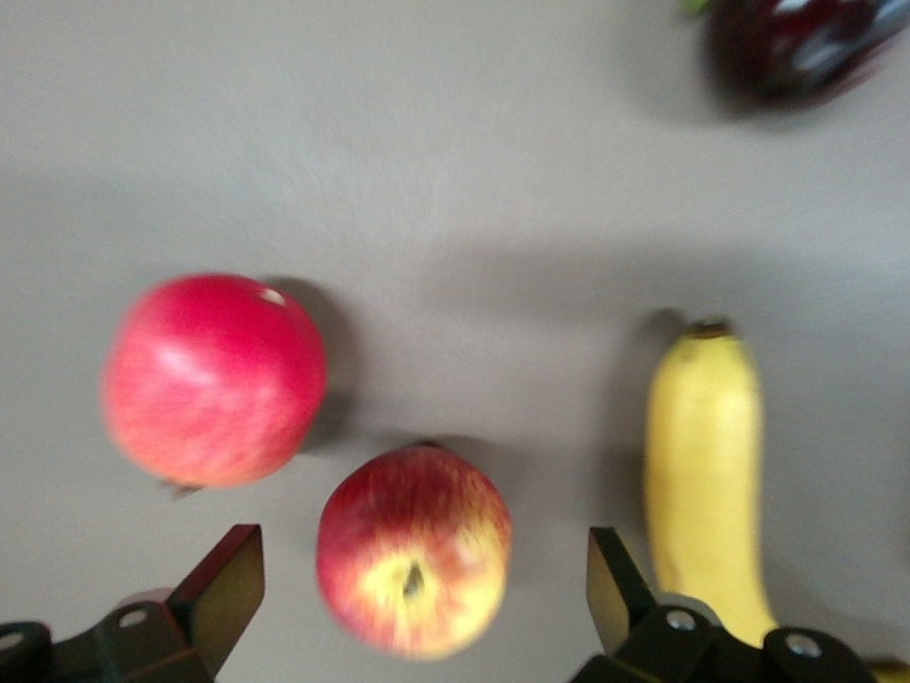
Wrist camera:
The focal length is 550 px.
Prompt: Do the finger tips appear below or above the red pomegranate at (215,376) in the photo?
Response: The finger tips appear below the red pomegranate at (215,376) in the photo.

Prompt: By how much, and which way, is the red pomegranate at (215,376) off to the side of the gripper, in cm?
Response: From here, 6.7 centimetres left.

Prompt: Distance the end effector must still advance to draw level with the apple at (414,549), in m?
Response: 0.016 metres along the approach axis.

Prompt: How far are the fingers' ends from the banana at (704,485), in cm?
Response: Distance is 10.4 centimetres.

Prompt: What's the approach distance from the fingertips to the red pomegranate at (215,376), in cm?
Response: Close to 1.5 centimetres.

